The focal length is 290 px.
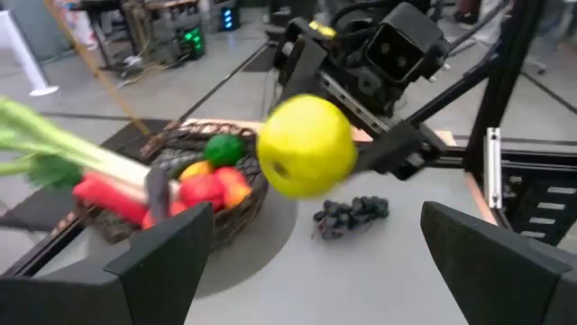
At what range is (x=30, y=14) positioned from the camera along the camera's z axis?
4394 millimetres

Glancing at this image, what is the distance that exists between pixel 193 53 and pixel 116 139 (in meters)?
2.575

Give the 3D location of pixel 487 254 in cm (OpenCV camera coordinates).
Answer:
(5.1, 2.3, 7.4)

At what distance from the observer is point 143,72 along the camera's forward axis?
432.4 centimetres

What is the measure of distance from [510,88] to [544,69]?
4.092m

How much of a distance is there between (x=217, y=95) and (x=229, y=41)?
8.578 ft

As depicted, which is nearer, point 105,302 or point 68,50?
point 105,302

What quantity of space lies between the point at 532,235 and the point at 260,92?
3.076 meters

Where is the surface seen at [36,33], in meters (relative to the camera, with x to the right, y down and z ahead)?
(-3.962, -2.045, 4.503)

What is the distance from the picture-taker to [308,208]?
0.539 metres

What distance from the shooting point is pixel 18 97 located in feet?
12.261

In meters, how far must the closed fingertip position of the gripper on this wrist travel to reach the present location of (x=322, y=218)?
0.379

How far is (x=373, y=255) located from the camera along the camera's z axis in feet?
1.473

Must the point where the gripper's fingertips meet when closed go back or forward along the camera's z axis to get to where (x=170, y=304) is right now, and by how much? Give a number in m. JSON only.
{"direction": "back", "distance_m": 0.033}

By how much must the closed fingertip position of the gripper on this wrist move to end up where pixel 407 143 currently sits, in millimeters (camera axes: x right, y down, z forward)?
(85, -37, 130)

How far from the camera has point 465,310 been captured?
0.084 m

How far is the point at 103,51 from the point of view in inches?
176.37

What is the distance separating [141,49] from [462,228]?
538.7 centimetres

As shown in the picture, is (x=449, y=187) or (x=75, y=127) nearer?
(x=449, y=187)

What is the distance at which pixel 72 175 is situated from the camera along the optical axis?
41.1 centimetres

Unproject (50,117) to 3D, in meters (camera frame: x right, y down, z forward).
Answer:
(-2.642, -0.522, 3.178)

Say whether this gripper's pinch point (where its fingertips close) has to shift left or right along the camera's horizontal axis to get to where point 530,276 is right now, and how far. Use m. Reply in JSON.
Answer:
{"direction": "right", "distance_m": 0.042}

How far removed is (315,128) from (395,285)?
31.5cm

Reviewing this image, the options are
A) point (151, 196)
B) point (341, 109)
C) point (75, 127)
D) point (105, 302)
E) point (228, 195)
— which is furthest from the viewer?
point (75, 127)

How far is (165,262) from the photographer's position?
73mm

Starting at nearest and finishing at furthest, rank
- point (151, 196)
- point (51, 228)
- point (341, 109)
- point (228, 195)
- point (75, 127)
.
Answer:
point (341, 109)
point (151, 196)
point (228, 195)
point (51, 228)
point (75, 127)
